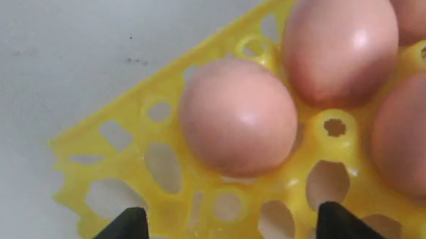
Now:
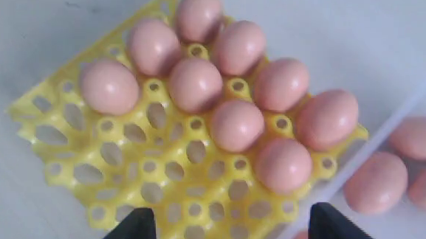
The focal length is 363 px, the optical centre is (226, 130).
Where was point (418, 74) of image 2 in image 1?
out of view
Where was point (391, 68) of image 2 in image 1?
out of view
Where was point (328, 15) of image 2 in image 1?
out of view
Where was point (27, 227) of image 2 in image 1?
out of view
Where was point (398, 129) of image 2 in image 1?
out of view
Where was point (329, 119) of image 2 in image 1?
out of view
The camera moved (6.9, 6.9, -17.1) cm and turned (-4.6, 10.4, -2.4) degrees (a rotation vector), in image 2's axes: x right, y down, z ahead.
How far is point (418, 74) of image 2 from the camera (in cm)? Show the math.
Same point in image 1: out of view, so can't triangulate
Estimated depth ≈ 36.6 cm
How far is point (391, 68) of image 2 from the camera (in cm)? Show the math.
Same point in image 1: out of view, so can't triangulate
Estimated depth ≈ 36.7 cm
